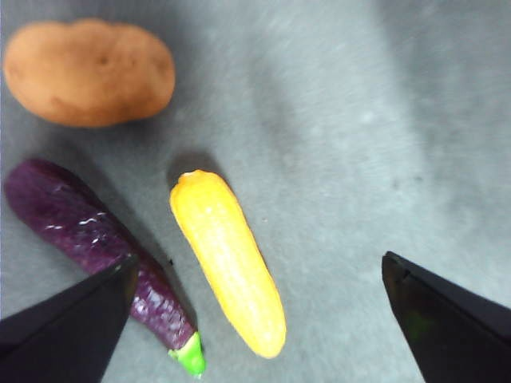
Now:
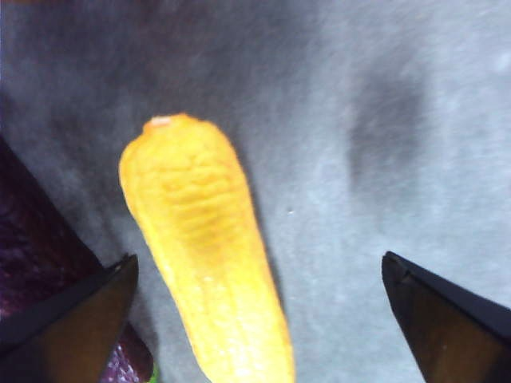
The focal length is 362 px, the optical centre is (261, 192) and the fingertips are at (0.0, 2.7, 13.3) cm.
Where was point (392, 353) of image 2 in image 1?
[346, 305]
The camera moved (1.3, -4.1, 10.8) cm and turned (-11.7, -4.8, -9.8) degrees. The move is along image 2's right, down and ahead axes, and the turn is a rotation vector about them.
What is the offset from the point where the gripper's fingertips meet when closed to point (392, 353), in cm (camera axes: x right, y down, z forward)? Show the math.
Same point in image 1: (346, 305)
Lens distortion: small
With the camera's turn undone = (346, 305) rotated by (11.7, 4.8, 9.8) degrees = (360, 244)
Disparity in y = 244 - 353 = -109 px
Pixels from centre = 244 - 192 = 52 px
Depth = (focal length × move down - pixels from centre × move ahead) / disparity = (362 × (-4.1) - 52 × 10.8) / (-109) = (-1484.2 - 561.6) / (-109) = -2045.8 / (-109) = 18.8 cm
Right of the camera = (x - centre x) × depth / focal length = (392 - 261) × 18.8 / 362 = 6.8 cm
Down from the camera = (y - centre y) × depth / focal length = (353 - 192) × 18.8 / 362 = 8.4 cm
Offset = (right, down, depth) - fingertips = (6.8, 8.4, 18.8) - (0.0, 2.7, 13.3) = (6.8, 5.7, 5.5) cm
Would closing now pinch that exact spot? no
